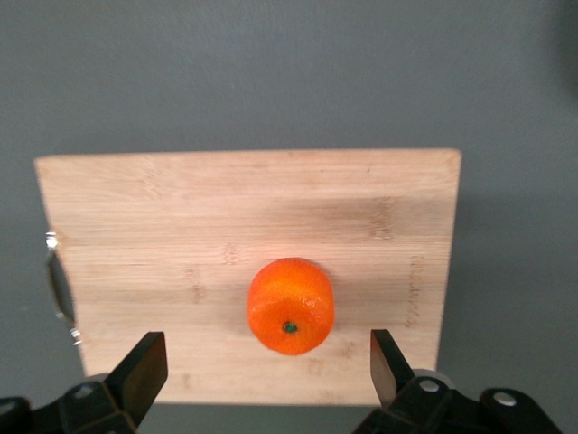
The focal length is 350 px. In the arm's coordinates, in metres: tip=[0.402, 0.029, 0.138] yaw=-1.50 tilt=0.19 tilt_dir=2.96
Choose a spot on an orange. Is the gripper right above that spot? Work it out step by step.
Orange: at (291, 306)
Spot straight below the gripper: (283, 269)
Offset right in the image: about 0.007 m
Offset up in the image: about -0.020 m
Image right, in the arm's axes = (cos(yaw), sin(yaw)) = (cos(-1.50), sin(-1.50)) = (0.071, -0.997)
Image up, in the arm's axes = (-sin(yaw), cos(yaw)) = (0.997, 0.071)
Move = offset right * image right + offset up * image up = 0.007 * (0.071, -0.997) + (-0.020) * (0.997, 0.071) = (-0.019, -0.008) m
Target = tip + move = (0.402, 0.029) + (-0.019, -0.008) = (0.383, 0.021) m
Length of the move = sqrt((-0.019)^2 + (-0.008)^2) = 0.021 m
Lined up (within 0.02 m)? 0.021 >= 0.02, so no
